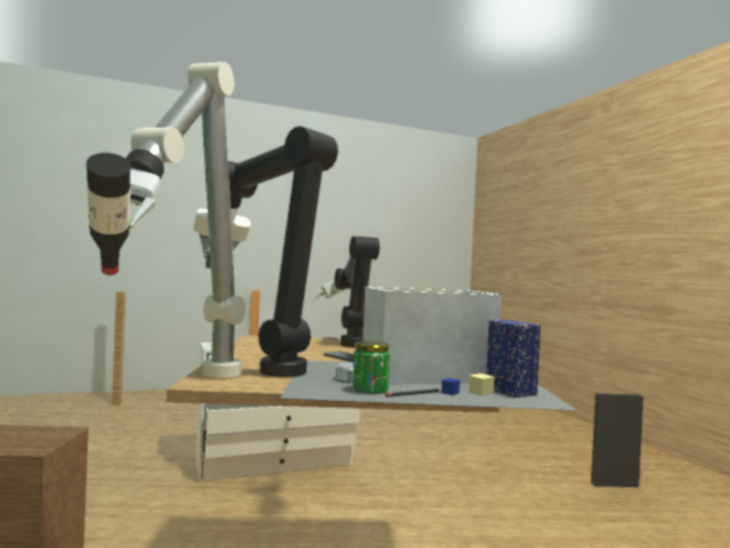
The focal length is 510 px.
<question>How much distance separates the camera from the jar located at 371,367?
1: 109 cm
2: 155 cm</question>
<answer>1: 109 cm</answer>
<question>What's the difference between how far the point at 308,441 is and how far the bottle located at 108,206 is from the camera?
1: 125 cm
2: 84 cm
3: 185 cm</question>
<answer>3: 185 cm</answer>
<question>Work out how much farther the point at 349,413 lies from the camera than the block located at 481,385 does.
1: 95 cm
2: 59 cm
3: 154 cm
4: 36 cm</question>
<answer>3: 154 cm</answer>
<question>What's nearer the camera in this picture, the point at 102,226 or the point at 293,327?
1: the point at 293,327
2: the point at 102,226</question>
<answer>2: the point at 102,226</answer>
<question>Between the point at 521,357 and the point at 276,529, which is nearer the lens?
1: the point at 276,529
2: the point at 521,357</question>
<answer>2: the point at 521,357</answer>
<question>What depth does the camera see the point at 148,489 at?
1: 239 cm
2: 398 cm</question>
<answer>1: 239 cm</answer>
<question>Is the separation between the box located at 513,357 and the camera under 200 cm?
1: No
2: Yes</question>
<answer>2: Yes</answer>
